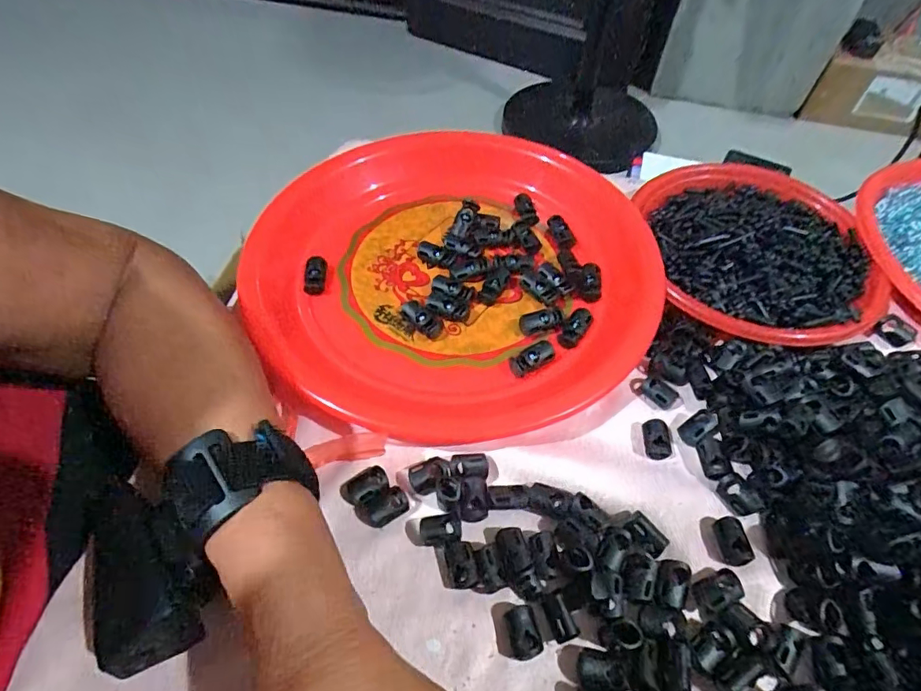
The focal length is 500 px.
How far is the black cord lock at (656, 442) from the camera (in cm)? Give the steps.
Edge pixels: (656, 418), (656, 460)
Actual size ≈ 2.3 cm
Size in the image = 460 - 418 = 42 px
Distance from the camera = focal length * actual size / size in the image = 500 * 2.3 / 42 = 27.4 cm
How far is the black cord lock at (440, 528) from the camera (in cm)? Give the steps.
Edge pixels: (418, 530), (462, 530)
Actual size ≈ 2.1 cm
Size in the image = 462 - 418 = 44 px
Distance from the camera = focal length * actual size / size in the image = 500 * 2.1 / 44 = 23.9 cm
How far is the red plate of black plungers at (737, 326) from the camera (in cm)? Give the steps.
Edge pixels: (643, 215), (880, 269)
Actual size ≈ 16.2 cm
Size in the image = sqrt((880 - 643)^2 + (269 - 215)^2) = 243 px
Distance from the camera = focal length * actual size / size in the image = 500 * 16.2 / 243 = 33.3 cm
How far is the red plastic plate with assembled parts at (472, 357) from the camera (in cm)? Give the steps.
Edge pixels: (237, 286), (666, 286)
Actual size ≈ 28.1 cm
Size in the image = 666 - 237 = 429 px
Distance from the camera = focal length * actual size / size in the image = 500 * 28.1 / 429 = 32.8 cm
